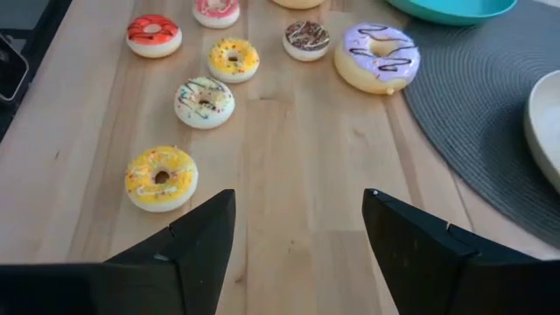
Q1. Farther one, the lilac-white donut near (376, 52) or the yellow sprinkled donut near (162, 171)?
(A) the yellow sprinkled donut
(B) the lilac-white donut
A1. B

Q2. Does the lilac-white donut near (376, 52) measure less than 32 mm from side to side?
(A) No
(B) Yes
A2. A

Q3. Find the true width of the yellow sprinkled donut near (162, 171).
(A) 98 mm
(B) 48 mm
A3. B

